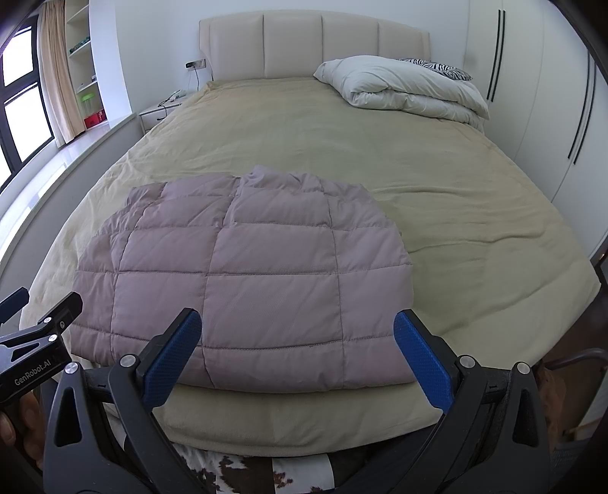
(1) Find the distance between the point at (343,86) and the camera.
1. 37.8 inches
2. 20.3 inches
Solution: 1.
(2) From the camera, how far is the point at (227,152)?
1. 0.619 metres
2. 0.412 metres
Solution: 1.
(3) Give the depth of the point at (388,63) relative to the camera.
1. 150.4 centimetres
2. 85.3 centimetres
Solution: 2.
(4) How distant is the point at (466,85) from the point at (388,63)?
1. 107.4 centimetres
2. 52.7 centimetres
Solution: 2.
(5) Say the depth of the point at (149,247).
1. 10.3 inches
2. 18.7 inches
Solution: 1.
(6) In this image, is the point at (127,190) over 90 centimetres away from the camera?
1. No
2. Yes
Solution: 1.
